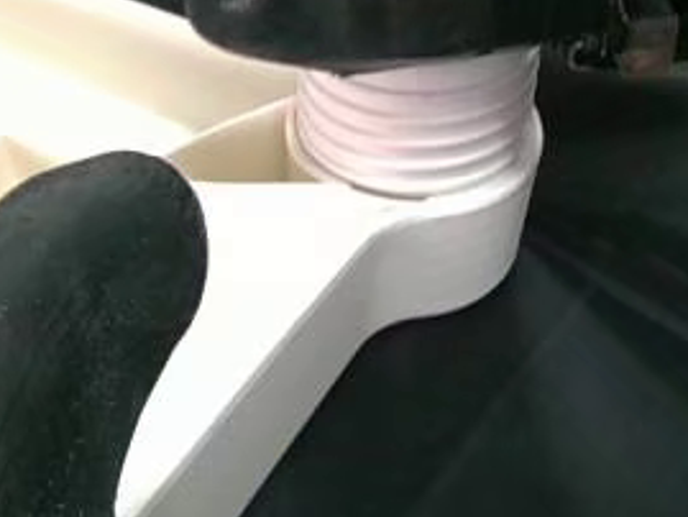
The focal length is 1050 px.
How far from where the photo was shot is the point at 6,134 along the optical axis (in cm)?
23.3

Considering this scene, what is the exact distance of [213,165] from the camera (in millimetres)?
213

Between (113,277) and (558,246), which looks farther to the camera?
(558,246)

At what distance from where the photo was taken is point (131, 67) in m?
0.24

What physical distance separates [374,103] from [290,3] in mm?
31

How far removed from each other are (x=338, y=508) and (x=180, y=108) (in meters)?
0.10

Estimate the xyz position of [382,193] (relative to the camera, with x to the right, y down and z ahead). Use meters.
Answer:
(0.008, -0.013, 0.201)

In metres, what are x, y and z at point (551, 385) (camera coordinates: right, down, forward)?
(0.041, 0.024, 0.205)

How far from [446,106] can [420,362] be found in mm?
52

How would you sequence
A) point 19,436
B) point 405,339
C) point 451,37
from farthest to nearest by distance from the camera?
point 405,339, point 451,37, point 19,436

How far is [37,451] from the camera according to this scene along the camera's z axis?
0.229 ft

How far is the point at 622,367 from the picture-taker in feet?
0.68

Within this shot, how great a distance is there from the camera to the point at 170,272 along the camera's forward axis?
0.09 metres

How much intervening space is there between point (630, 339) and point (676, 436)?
2.3 cm

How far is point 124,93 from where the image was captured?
0.24 metres

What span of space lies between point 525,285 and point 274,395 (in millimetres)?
68

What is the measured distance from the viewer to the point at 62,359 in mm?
73

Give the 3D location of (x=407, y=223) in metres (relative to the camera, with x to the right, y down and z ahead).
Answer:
(0.012, -0.007, 0.197)

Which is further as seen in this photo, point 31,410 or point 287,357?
point 287,357

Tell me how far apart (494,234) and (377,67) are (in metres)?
0.05

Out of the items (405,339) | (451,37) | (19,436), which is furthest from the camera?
(405,339)

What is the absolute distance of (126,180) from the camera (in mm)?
89

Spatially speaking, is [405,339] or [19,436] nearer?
[19,436]
